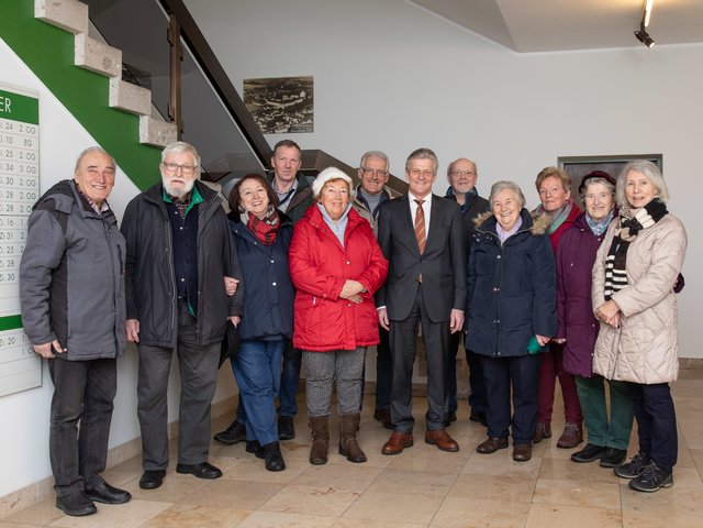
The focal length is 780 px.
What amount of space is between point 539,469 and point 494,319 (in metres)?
0.80

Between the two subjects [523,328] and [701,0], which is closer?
[523,328]

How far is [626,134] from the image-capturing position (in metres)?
7.13

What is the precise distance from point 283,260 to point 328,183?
1.59 feet

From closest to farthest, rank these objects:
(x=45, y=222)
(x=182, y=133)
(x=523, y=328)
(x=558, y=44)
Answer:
(x=45, y=222), (x=523, y=328), (x=182, y=133), (x=558, y=44)

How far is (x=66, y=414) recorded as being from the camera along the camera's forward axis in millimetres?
3385

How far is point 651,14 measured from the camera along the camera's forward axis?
20.1 ft

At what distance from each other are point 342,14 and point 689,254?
400 cm

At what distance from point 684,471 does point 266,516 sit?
2.16 m

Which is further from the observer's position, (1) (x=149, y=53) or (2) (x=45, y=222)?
(1) (x=149, y=53)

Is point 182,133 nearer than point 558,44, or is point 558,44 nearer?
point 182,133

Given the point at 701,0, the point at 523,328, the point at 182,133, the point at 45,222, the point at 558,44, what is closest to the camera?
the point at 45,222

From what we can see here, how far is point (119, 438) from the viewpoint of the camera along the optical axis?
415 centimetres

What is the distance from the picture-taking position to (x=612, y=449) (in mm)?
4078

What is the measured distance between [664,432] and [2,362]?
2.98m

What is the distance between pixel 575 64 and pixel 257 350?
15.0 feet

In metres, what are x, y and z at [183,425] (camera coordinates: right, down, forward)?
(-0.86, 0.82, 4.00)

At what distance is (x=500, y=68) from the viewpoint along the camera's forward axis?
7348mm

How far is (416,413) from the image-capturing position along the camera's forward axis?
5406 millimetres

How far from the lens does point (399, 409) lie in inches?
175

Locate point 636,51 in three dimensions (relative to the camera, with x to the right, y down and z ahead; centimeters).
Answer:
(259, -193, 708)

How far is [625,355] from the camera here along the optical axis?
12.1ft

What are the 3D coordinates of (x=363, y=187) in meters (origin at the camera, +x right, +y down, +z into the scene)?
(0.07, -0.49, 5.03)
